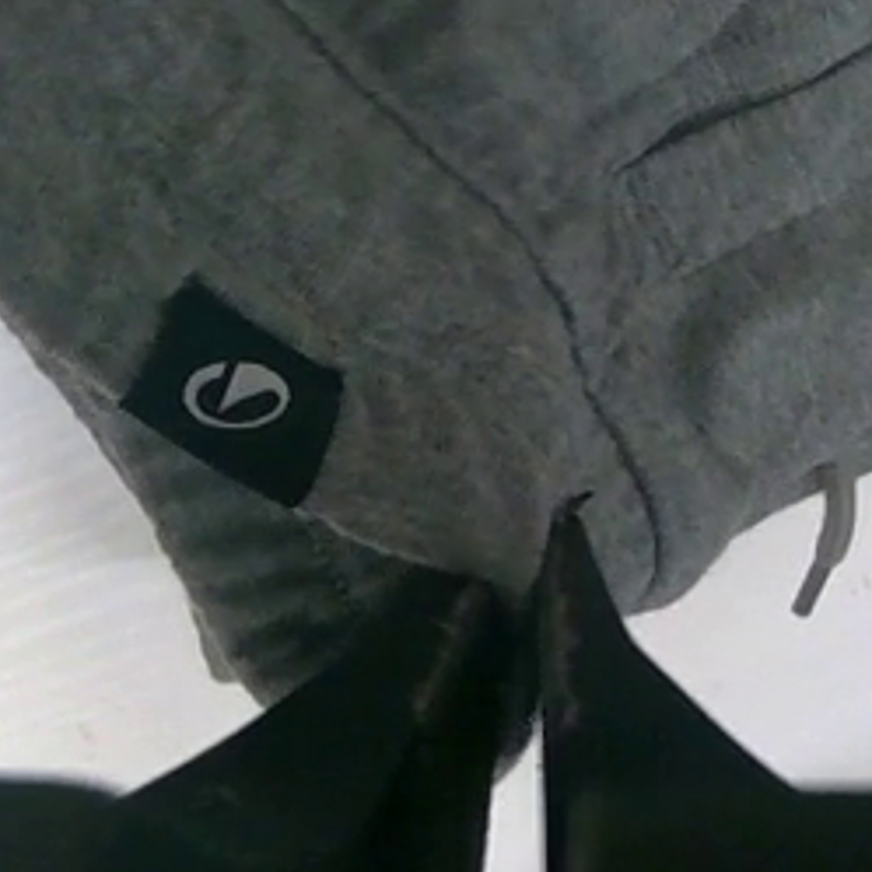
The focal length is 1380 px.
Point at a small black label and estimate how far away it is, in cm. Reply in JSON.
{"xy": [218, 390], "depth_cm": 17.3}
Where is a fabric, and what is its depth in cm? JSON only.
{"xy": [702, 1], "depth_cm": 18.5}
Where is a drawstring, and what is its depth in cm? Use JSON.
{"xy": [842, 509], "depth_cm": 27.9}
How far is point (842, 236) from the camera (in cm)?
21.8
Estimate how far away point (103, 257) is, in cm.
17.1
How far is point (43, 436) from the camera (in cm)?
21.1
